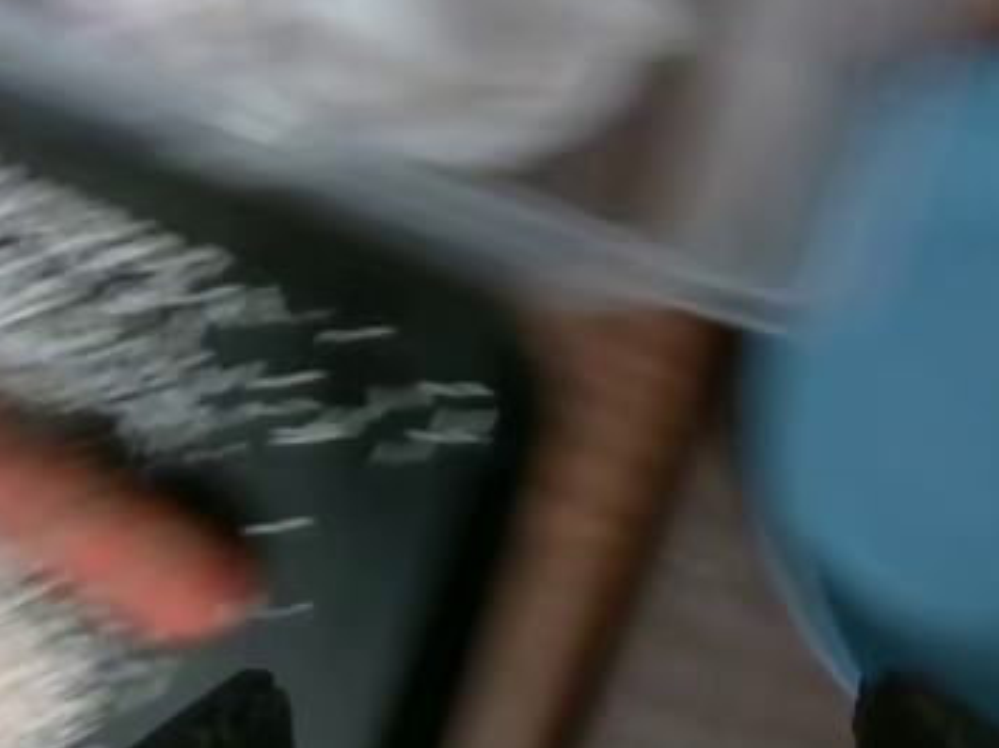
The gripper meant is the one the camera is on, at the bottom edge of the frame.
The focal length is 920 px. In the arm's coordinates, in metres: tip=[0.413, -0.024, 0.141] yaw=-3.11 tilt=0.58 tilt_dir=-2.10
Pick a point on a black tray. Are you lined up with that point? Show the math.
Black tray: pixel (396, 557)
Going straight down, the gripper lands at: (370, 535)
Offset right in the picture ~ 0.007 m
Offset up in the picture ~ -0.005 m
Picture right, in the arm's axes = (cos(yaw), sin(yaw)) = (cos(-3.11), sin(-3.11)) = (-1.000, -0.032)
Picture up, in the arm's axes = (-sin(yaw), cos(yaw)) = (0.032, -1.000)
Move = offset right * picture right + offset up * picture up = 0.007 * (-1.000, -0.032) + (-0.005) * (0.032, -1.000) = (-0.007, 0.005) m
New position = tip + move = (0.413, -0.024) + (-0.007, 0.005) = (0.406, -0.019) m
Length of the move = sqrt((-0.007)**2 + 0.005**2) = 0.009 m
Lined up (within 0.02 m)? 0.009 < 0.02, so yes
